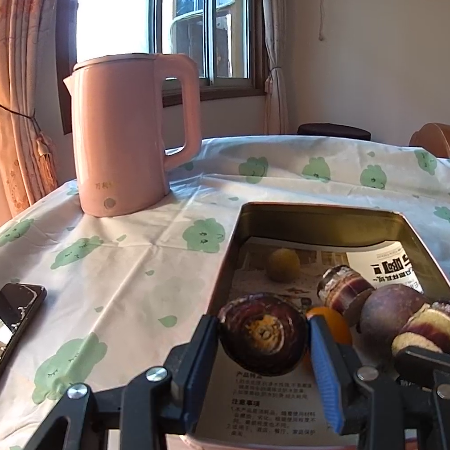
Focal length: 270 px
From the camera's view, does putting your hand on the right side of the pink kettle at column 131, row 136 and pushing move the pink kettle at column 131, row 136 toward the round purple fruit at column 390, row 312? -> no
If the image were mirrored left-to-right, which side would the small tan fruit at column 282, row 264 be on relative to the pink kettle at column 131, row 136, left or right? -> left
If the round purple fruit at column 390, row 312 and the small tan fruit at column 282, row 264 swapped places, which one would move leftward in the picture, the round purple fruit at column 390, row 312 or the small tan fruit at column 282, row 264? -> the round purple fruit
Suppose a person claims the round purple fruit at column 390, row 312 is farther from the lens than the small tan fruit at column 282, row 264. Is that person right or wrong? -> wrong
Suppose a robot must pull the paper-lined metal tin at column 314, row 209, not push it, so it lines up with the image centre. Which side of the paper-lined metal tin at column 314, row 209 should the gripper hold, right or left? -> left
